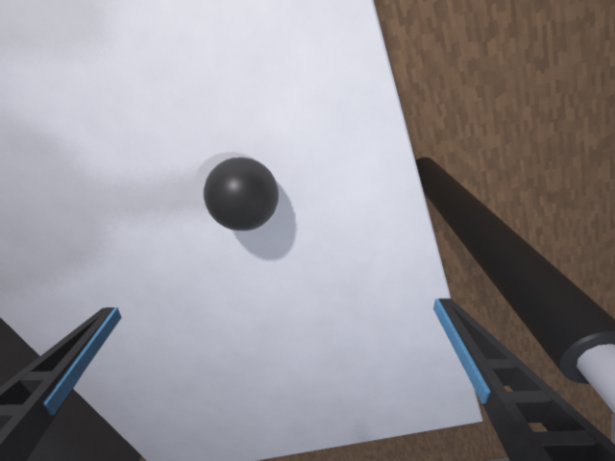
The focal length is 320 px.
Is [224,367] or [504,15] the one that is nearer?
[224,367]

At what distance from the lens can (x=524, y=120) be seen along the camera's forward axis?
1.045m

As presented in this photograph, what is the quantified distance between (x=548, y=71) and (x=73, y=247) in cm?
127.5

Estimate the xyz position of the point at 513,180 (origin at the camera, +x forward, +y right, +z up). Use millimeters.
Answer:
(1134, 723, 177)

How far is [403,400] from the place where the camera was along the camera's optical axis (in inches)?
18.72

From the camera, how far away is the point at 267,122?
0.310 meters

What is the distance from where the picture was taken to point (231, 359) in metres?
0.459

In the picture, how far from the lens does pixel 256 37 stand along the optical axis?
0.279 metres

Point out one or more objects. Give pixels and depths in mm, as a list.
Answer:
- ball [240, 194]: 273 mm

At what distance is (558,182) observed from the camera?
3.703 ft

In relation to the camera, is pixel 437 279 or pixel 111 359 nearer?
pixel 437 279

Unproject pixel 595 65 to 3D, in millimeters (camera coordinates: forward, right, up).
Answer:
(966, 861, 493)

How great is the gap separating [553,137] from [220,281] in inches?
46.94

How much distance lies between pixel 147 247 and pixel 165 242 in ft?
0.081

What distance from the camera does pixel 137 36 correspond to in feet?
0.933

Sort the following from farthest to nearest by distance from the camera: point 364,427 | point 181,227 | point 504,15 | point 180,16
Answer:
point 504,15 > point 364,427 > point 181,227 > point 180,16

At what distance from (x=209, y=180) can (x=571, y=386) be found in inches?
80.07

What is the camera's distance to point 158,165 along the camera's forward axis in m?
0.336
